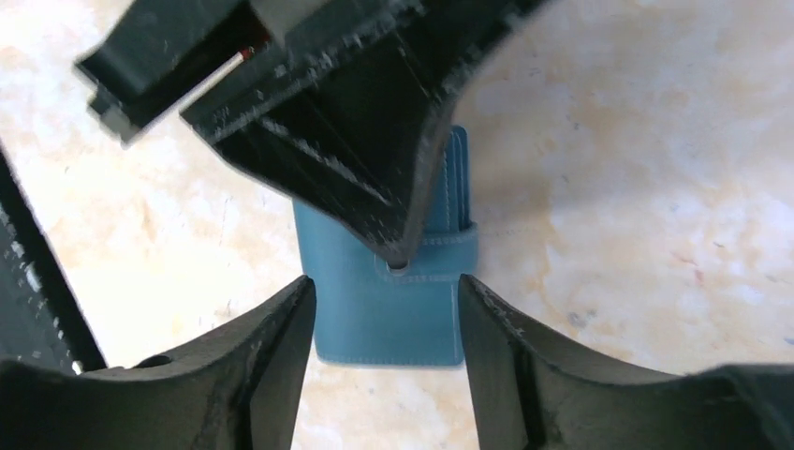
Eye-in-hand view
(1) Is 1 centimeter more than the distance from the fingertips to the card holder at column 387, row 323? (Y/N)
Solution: N.
